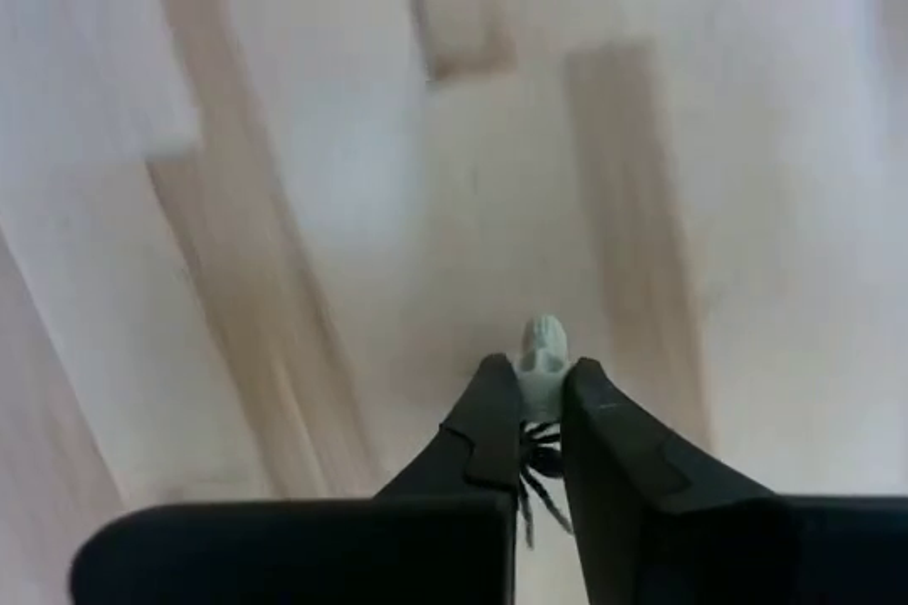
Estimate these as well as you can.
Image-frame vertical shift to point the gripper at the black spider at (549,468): down
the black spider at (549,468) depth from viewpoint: 11.4 centimeters
